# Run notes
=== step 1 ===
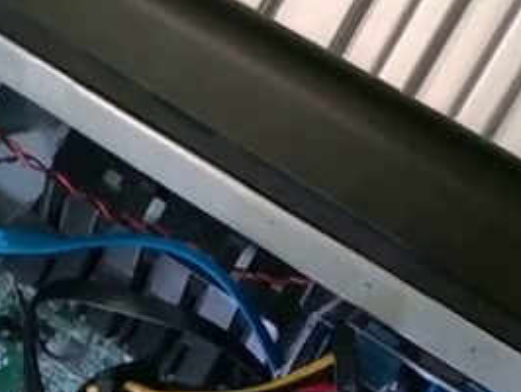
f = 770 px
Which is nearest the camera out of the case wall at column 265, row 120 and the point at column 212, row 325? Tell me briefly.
The case wall at column 265, row 120, by the look of it.
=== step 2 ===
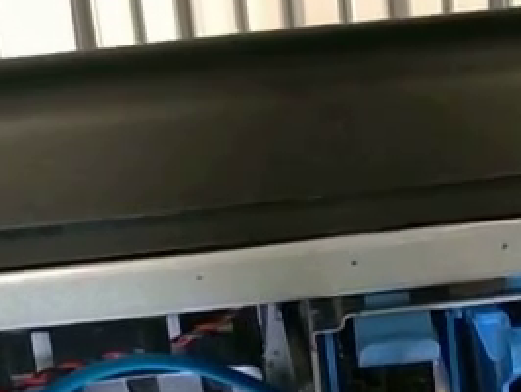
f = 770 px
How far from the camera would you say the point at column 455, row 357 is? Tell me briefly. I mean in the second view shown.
Roughly 18.8 cm.
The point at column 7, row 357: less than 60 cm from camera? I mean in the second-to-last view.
Yes.
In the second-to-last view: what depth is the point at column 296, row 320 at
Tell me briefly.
About 25.7 cm from the camera.
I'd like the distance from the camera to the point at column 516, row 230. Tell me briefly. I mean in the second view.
Roughly 13.8 cm from the viewpoint.
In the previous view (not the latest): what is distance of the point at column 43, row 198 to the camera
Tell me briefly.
The camera is 28.6 cm from the point at column 43, row 198.
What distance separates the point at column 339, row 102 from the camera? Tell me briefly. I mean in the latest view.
Roughly 13.6 cm from the viewpoint.
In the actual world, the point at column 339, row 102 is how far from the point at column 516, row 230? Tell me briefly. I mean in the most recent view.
Estimated: 4.0 cm.
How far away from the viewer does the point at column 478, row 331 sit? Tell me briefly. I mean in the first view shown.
The depth is 17.2 cm.
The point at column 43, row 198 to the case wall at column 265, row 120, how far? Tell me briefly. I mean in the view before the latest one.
It's about 12.9 cm.
